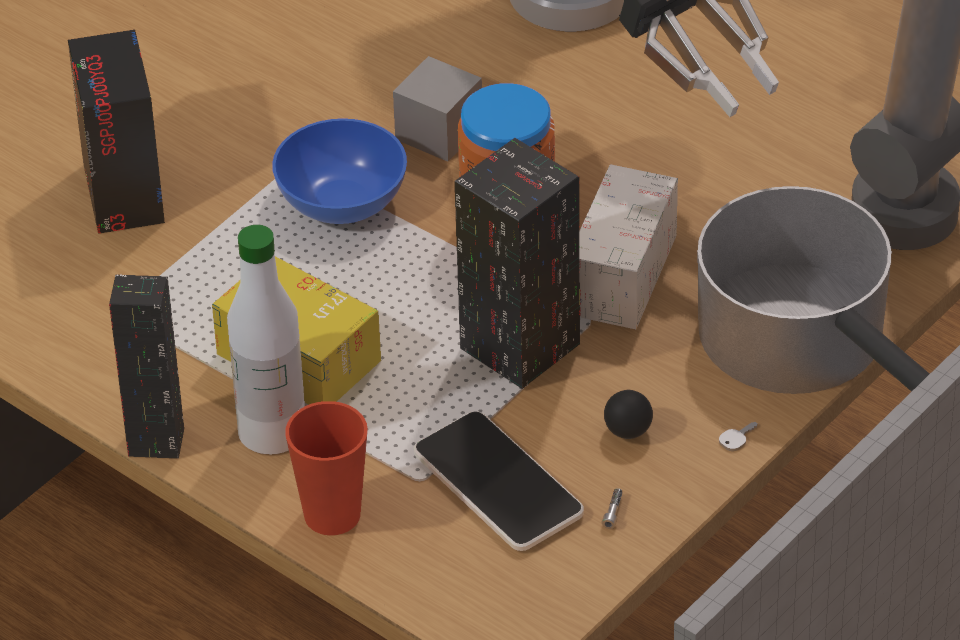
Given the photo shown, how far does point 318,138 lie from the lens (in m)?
3.486

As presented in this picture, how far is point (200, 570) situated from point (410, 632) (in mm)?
1232

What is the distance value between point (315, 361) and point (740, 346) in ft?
1.222

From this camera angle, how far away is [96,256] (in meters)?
3.427

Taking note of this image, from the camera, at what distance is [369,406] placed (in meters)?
3.278

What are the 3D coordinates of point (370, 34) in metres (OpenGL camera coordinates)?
(-0.107, 0.280, -3.647)

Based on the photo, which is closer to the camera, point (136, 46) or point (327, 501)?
point (327, 501)

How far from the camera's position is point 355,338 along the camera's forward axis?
3.261m

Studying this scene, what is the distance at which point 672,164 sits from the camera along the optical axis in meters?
3.502

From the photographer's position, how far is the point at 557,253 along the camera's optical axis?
10.568 ft

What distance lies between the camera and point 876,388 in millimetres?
4484

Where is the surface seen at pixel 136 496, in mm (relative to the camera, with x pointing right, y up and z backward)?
(-404, -208, -4382)

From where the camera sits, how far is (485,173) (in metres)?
3.191

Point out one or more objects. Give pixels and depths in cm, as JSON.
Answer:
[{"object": "bowl", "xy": [339, 169], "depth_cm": 349.2}, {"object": "key", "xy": [735, 437], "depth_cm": 324.1}]

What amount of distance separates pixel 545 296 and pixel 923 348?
4.522 feet

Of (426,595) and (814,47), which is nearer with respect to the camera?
(426,595)

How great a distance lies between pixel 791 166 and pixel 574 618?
0.597 metres

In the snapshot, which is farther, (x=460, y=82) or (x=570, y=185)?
(x=460, y=82)
